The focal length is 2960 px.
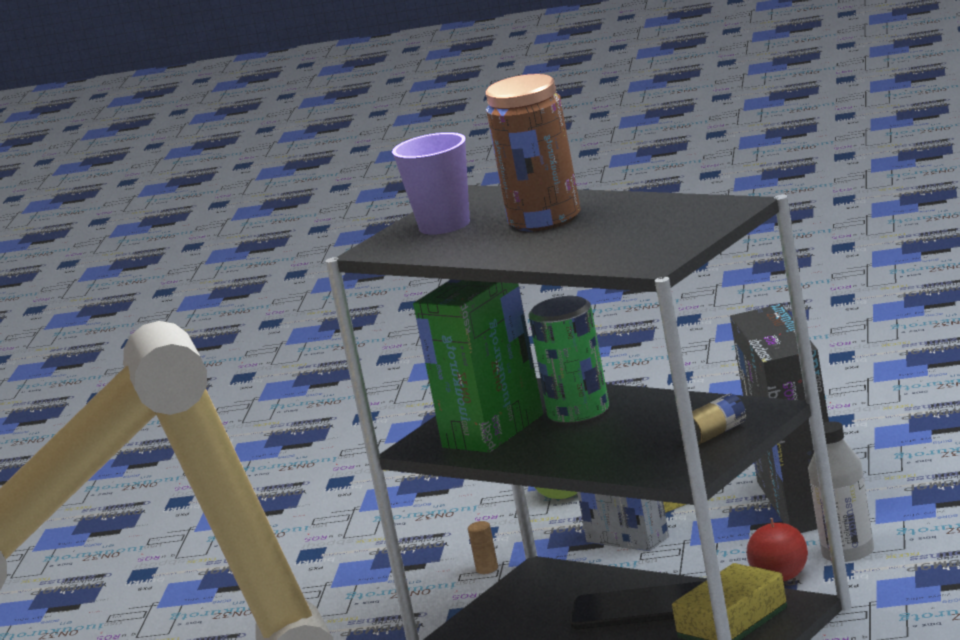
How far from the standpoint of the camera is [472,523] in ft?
11.013

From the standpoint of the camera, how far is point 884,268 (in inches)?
159.51

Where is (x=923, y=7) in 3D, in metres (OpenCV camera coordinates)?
(0.788, -0.555, 5.267)

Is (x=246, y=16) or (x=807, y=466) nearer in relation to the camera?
(x=807, y=466)

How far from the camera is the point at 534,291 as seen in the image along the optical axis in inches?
166.47

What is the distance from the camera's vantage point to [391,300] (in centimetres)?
430.7

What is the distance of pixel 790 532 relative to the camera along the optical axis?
3178 mm

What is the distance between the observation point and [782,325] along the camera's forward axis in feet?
10.904

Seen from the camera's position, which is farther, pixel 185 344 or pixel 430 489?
pixel 430 489

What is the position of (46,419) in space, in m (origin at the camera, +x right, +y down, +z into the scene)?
(-0.600, 0.138, 4.103)

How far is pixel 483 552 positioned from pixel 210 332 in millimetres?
1081

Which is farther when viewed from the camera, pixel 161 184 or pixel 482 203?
pixel 161 184

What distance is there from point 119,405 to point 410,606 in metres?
0.440

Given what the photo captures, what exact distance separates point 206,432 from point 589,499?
0.596m

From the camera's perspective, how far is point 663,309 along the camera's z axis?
110.20 inches

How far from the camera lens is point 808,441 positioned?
3270 millimetres

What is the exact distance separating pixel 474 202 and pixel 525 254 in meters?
0.207
